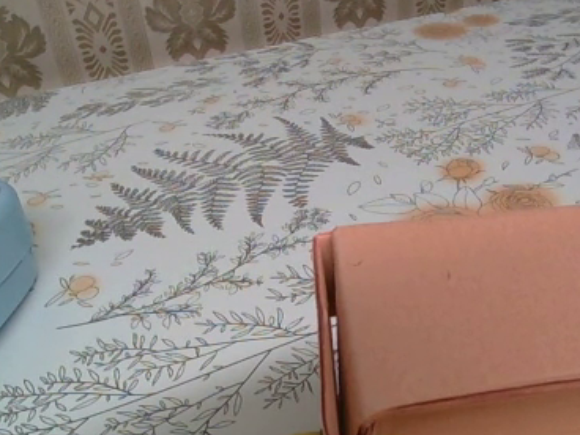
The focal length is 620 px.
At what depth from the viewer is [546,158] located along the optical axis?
0.998ft

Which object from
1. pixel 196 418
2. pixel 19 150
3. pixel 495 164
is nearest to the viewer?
pixel 196 418

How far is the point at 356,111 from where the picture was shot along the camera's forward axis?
368 millimetres

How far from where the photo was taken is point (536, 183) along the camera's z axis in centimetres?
28.5

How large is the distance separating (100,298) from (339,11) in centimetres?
36.3

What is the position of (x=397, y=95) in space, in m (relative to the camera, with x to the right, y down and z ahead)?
(0.068, -0.076, 0.382)

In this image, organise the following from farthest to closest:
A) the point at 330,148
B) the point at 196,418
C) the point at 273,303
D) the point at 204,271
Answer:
the point at 330,148 > the point at 204,271 > the point at 273,303 > the point at 196,418

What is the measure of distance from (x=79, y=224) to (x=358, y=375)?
245 millimetres

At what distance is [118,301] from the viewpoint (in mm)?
243

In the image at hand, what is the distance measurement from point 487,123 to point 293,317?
0.181m

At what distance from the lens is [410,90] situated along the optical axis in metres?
0.385

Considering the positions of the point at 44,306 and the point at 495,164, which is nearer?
the point at 44,306

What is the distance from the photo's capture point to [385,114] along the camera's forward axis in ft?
1.182

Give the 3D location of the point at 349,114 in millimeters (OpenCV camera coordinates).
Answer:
(35, -61, 364)

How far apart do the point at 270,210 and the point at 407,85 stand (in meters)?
0.157

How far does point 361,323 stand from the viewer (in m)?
0.078

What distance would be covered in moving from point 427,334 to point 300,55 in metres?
0.399

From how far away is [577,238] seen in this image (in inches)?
3.34

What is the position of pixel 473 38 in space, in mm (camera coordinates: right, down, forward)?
(137, -133, 455)

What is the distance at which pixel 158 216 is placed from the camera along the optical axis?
29.2cm

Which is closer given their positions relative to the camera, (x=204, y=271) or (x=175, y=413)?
(x=175, y=413)

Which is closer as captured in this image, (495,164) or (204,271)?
(204,271)

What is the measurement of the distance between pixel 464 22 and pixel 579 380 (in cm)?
46.8
